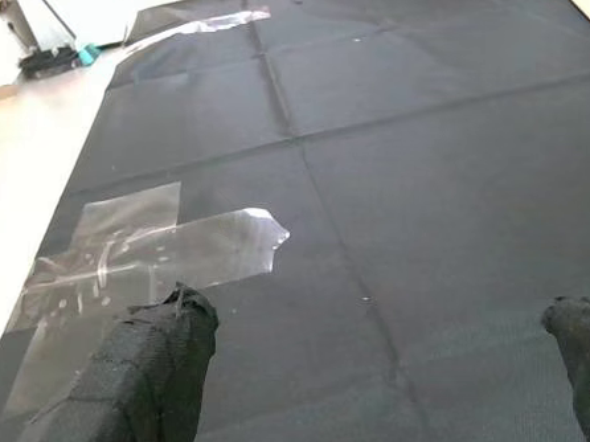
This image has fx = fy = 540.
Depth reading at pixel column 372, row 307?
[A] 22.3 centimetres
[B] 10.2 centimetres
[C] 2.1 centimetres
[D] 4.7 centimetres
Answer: A
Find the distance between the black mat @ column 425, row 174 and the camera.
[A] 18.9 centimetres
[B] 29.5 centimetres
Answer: B
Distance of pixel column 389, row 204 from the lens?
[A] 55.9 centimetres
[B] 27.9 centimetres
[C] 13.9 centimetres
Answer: B
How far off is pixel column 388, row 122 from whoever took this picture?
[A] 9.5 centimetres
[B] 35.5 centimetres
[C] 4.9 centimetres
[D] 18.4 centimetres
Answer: B
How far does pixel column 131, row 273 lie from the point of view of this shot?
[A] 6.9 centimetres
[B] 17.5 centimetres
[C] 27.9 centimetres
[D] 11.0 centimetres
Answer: C
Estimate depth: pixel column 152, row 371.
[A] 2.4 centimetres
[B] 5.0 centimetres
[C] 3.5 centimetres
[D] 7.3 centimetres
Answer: D
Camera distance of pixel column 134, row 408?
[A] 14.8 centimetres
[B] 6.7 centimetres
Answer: B
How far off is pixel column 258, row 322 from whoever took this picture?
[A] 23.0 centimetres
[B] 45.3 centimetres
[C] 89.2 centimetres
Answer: A
